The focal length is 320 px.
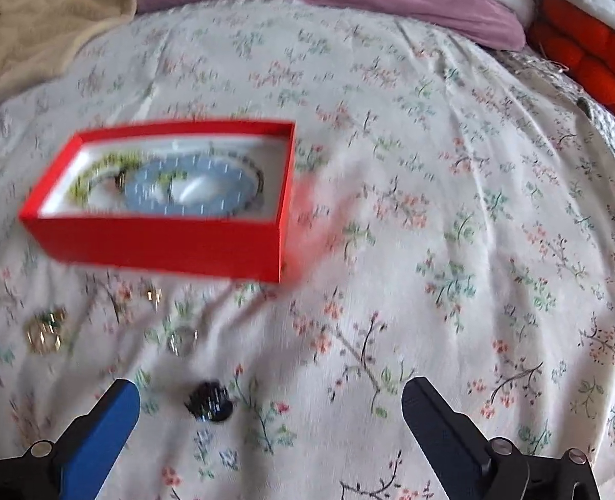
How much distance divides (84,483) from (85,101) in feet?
1.45

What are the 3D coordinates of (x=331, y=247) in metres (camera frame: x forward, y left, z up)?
(0.204, -0.015, 0.002)

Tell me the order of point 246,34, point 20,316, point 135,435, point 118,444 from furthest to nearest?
point 246,34
point 20,316
point 135,435
point 118,444

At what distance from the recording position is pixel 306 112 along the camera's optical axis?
283 millimetres

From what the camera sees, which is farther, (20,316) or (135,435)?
(20,316)

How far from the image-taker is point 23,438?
11.4 centimetres

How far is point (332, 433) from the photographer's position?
0.14 meters

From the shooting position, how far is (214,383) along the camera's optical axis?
0.15m

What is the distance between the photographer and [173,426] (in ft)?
0.47

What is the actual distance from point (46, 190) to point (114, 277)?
0.09 metres

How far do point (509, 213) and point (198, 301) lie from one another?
10.38 inches

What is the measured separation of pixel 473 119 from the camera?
0.30 metres

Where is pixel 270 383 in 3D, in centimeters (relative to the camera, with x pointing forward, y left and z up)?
(15.8, 1.9, -7.2)

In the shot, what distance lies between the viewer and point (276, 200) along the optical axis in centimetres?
18.0

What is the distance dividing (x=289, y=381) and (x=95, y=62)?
49.4 centimetres

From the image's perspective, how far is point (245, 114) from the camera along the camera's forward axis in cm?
27.9

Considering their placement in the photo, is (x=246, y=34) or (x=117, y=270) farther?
(x=246, y=34)

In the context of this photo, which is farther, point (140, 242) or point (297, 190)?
point (297, 190)

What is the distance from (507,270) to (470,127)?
0.17 metres

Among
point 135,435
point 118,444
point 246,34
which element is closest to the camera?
point 118,444

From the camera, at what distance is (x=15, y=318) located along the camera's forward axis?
0.16m

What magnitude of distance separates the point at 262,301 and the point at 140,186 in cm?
10.8

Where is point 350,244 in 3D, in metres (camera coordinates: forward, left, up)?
(0.205, -0.028, 0.004)
